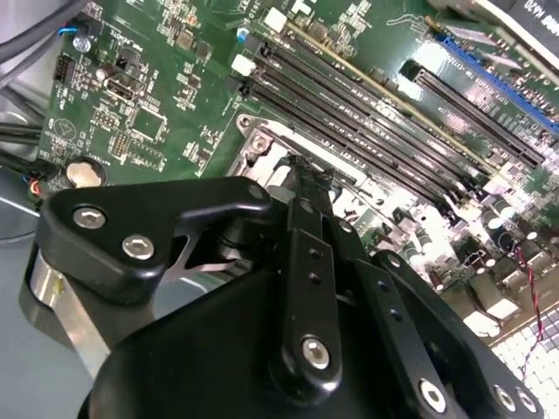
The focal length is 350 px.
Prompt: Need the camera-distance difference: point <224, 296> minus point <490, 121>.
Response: -9.7 centimetres

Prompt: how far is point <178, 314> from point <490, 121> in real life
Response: 17.6 centimetres

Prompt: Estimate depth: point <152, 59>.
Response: 17.2 centimetres

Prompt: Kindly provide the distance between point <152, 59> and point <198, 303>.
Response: 14.6 centimetres

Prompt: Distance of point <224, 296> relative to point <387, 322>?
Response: 3.7 centimetres

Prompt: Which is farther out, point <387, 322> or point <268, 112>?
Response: point <268, 112>

